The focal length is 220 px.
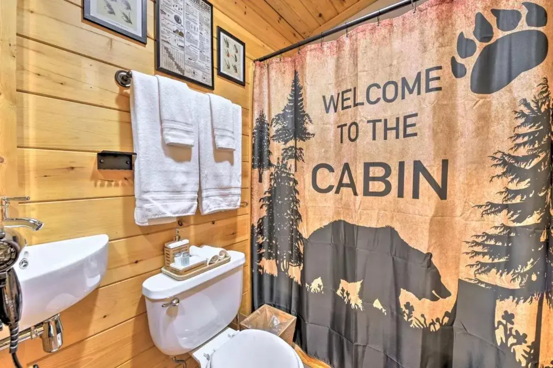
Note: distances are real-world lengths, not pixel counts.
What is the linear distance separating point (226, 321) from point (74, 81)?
121cm

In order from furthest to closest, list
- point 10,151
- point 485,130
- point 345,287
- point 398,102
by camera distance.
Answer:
point 345,287 → point 398,102 → point 485,130 → point 10,151

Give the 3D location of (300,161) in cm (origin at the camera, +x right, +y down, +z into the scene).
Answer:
(14, -13, 133)

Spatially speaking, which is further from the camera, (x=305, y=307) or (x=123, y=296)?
(x=305, y=307)

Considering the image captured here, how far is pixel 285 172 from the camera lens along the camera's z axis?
1.39 meters

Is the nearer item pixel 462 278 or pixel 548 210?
pixel 548 210

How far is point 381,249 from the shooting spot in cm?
108

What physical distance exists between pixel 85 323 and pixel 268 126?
128 cm

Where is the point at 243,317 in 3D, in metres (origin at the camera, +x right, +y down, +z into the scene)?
(-0.22, 0.91, 1.51)

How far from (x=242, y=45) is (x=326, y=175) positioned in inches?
38.3

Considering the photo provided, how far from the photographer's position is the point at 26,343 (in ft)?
2.37

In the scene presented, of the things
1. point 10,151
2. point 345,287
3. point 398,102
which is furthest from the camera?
point 345,287

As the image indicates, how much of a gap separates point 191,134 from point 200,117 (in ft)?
0.38

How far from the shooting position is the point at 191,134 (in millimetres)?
1040

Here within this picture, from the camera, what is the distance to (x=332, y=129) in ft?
4.00

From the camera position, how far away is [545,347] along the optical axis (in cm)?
77

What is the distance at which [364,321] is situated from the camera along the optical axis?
3.76 ft

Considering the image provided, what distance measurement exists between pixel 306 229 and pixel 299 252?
158mm

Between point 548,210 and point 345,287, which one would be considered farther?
point 345,287

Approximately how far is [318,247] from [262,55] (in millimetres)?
1339

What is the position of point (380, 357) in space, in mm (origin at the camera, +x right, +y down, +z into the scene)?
(522, 871, 1116)

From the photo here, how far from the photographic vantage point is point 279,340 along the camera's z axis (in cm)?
99

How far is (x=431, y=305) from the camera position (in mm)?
975
